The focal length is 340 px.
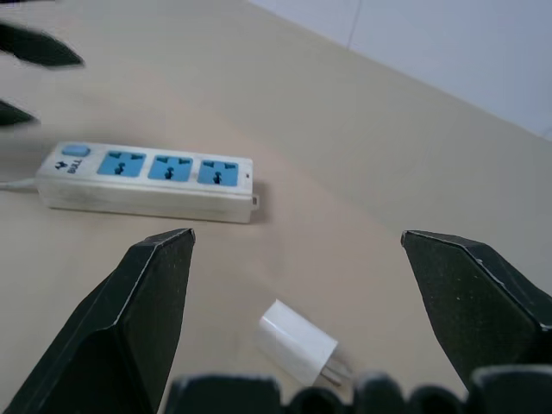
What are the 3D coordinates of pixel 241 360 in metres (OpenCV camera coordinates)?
(-0.019, 0.099, 0.218)

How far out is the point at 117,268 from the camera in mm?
68

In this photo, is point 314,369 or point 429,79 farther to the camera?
point 429,79

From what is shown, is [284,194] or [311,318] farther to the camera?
[284,194]

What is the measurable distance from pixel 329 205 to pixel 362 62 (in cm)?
45.9

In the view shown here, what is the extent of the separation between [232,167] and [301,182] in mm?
81

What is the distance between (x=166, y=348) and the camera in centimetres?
7.5

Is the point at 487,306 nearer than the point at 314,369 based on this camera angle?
Yes

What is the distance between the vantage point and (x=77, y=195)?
10.88 inches

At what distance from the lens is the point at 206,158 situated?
0.317 m

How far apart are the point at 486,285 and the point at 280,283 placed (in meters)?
0.206

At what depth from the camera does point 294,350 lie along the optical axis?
0.208 meters

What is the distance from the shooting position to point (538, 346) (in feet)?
0.187

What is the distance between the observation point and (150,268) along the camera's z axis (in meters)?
0.069

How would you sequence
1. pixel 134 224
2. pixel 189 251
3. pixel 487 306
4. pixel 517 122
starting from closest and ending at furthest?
pixel 487 306 < pixel 189 251 < pixel 134 224 < pixel 517 122

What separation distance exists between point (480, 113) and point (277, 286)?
0.530 metres

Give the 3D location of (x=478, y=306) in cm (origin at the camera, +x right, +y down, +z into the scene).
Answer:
(4.3, 2.1, 6.9)

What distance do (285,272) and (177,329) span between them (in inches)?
7.62

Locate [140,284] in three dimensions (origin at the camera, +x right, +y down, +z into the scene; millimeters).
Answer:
(-25, 15, 65)

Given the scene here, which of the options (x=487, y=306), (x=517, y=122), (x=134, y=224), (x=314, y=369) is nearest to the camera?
(x=487, y=306)

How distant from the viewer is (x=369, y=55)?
0.646 meters

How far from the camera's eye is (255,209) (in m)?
0.319
